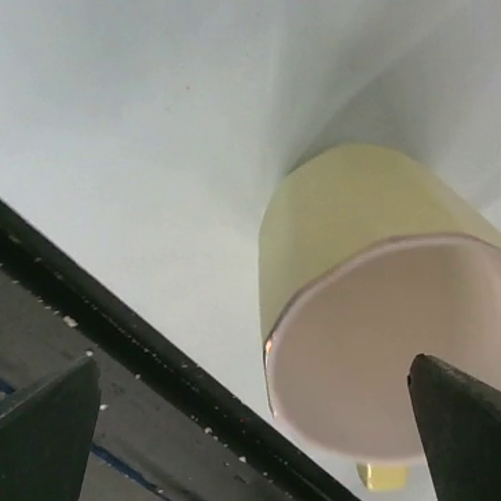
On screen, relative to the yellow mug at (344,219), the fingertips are lower.
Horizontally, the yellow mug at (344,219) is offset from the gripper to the right.
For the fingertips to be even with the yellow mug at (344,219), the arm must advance 3 centimetres.
